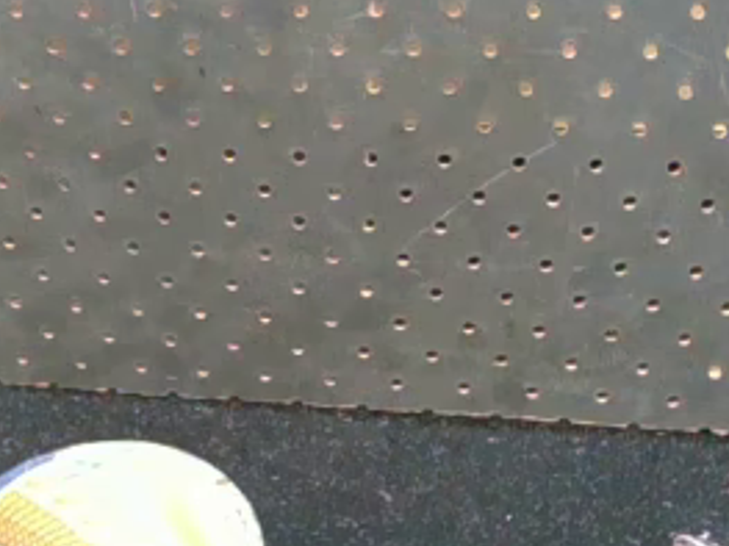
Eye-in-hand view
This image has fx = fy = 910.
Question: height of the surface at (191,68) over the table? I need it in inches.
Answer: 5.2 inches

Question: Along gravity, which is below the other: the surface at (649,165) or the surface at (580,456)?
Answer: The surface at (580,456)

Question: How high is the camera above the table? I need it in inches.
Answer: 9.1 inches

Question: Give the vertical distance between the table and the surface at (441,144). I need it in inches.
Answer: 4.2 inches

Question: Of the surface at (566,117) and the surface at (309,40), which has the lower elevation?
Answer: The surface at (566,117)

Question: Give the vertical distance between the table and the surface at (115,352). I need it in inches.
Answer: 0.7 inches

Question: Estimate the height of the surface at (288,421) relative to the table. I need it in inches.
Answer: 0.0 inches

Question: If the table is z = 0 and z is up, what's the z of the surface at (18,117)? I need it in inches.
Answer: 4.5 inches

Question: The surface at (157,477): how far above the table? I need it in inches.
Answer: 1.7 inches

